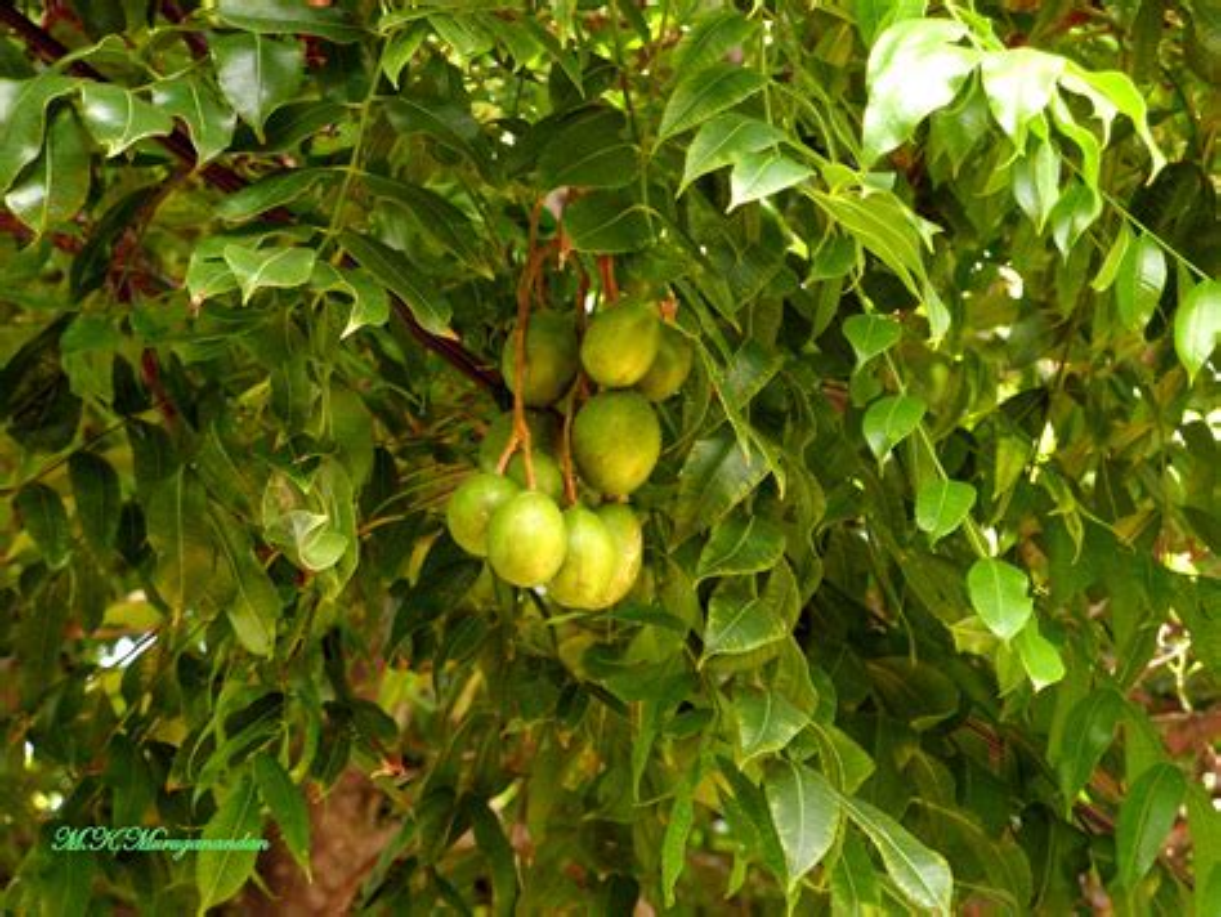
sensor-to-green leaf at <248, 591> distance: 44.9 inches
the unripe mango-like fruit at <583, 560> range from camera: 41.2 inches
gripper opening for the green fruit at <616, 441>: 1.3 inches
estimated depth of the cluster of green fruit at <598, 457>: 42.0 inches
est. length of the fruit stem at <521, 351>: 4.3 inches
